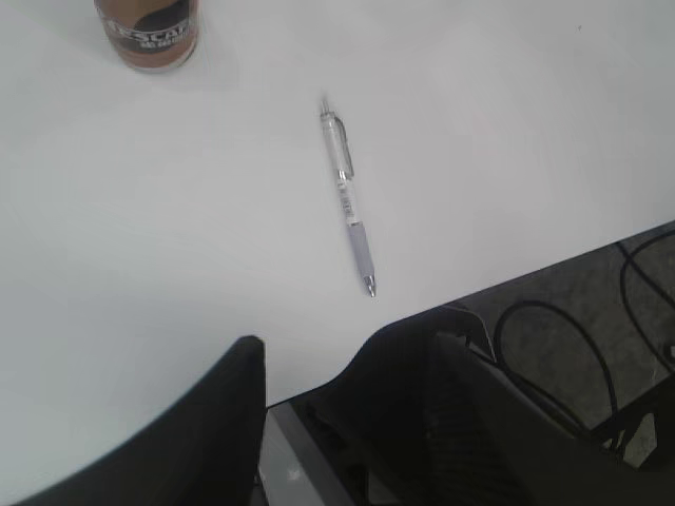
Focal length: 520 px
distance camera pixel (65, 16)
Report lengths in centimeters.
approximately 34.0 centimeters
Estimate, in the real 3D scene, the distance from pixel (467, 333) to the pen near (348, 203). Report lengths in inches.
approximately 30.6 inches
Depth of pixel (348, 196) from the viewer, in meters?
approximately 0.375 meters
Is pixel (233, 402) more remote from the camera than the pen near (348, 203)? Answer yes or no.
no
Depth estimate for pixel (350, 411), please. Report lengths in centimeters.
approximately 77.5 centimeters
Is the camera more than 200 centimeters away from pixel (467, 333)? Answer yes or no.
no
